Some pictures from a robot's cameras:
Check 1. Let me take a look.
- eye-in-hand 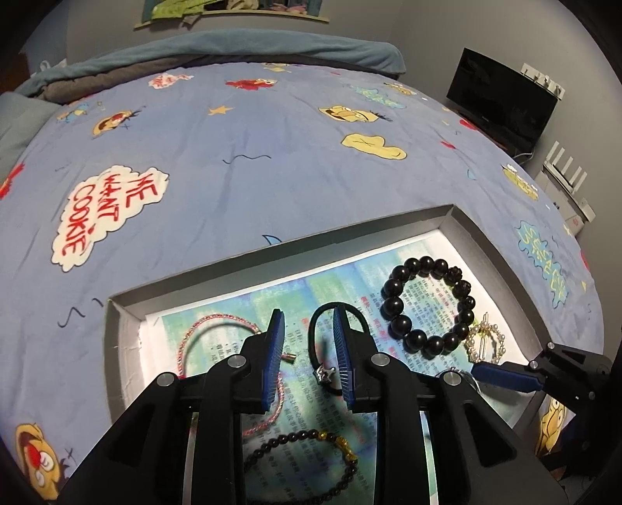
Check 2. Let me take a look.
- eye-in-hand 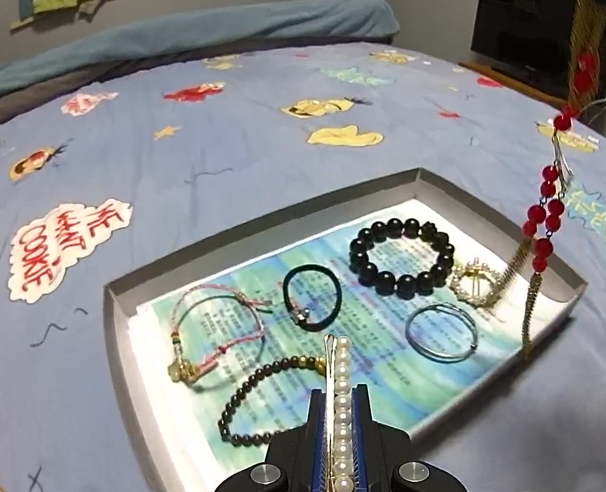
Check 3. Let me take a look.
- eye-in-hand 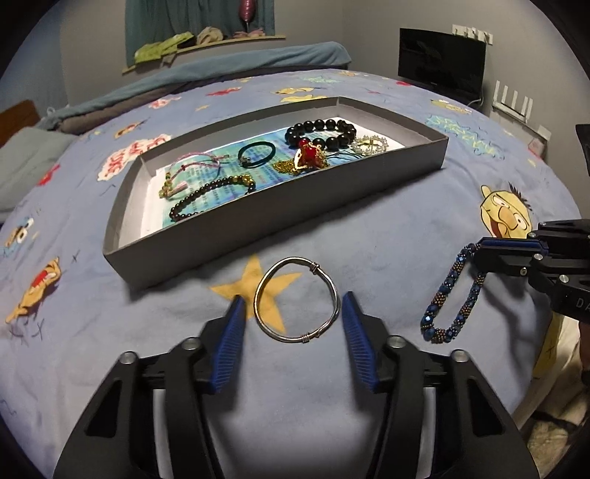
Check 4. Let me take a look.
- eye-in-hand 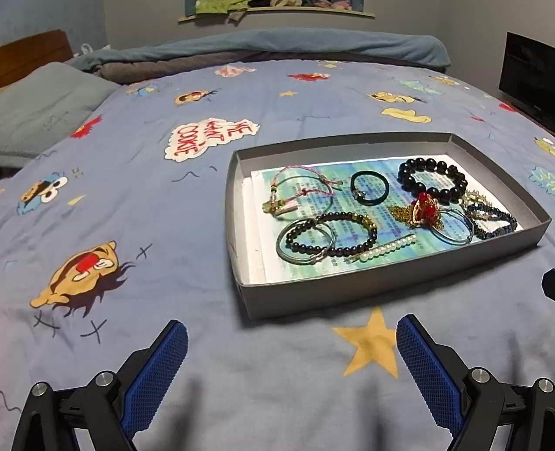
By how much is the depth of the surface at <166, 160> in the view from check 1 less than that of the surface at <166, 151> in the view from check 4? 13.6 centimeters.
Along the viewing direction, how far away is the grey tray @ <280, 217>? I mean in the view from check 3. 13.6 centimeters.
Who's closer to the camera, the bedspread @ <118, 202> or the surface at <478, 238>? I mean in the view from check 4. The surface at <478, 238>.
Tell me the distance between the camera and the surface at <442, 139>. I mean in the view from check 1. 42.1 centimeters.
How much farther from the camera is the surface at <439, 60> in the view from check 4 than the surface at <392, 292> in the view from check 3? 83.0 centimeters.
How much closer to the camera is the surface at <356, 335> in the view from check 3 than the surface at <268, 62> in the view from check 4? 86.9 centimeters.
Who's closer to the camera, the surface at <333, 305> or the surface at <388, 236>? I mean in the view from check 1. The surface at <333, 305>.
